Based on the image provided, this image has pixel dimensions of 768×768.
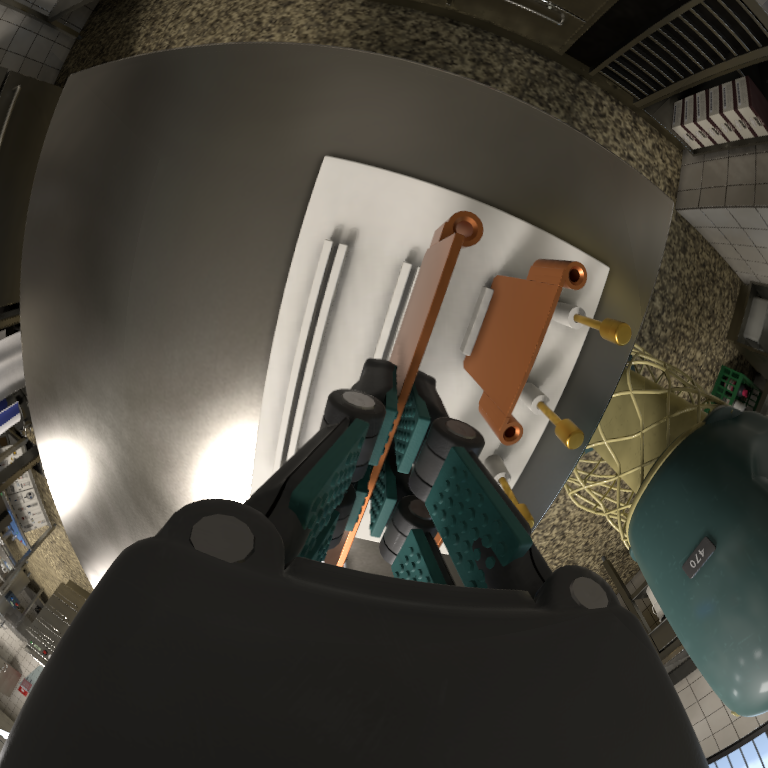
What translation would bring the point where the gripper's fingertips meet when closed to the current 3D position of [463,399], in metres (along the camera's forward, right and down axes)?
(0.130, 0.063, -0.008)

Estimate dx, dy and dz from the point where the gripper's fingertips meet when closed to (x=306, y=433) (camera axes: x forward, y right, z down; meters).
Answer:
(0.140, -0.064, 0.020)

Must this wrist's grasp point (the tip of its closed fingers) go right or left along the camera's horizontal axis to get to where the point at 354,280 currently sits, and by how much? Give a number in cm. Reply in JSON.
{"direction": "left", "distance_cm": 2.0}

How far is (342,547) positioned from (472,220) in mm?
146

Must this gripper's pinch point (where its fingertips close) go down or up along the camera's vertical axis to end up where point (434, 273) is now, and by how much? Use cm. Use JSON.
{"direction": "up", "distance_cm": 5.8}

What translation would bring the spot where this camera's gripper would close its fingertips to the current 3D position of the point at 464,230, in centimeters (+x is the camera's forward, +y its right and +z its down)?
(0.7, 3.6, -8.9)

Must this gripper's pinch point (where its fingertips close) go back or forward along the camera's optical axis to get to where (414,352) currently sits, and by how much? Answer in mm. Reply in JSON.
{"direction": "back", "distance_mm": 28}

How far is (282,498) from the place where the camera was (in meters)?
0.050

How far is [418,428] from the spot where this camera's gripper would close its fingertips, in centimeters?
3.7

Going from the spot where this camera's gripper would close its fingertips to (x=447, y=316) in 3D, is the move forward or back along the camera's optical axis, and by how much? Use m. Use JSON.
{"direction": "forward", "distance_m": 0.107}

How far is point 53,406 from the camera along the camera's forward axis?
0.901 ft

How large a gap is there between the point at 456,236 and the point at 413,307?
0.184 ft

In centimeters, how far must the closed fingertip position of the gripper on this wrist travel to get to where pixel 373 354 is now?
12.5

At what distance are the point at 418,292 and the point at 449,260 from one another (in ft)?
0.167

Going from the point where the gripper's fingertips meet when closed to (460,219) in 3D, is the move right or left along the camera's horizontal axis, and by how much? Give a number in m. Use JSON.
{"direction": "right", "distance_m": 0.031}

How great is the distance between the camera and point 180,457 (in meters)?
0.291

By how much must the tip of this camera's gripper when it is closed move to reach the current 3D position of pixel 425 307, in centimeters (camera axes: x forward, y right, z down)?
(-2.3, 1.4, -4.5)

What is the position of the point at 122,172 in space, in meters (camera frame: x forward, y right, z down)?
(0.193, -0.240, -0.194)

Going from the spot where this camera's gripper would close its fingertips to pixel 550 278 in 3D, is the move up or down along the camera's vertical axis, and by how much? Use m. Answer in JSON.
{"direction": "up", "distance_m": 0.076}

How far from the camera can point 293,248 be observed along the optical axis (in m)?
0.227
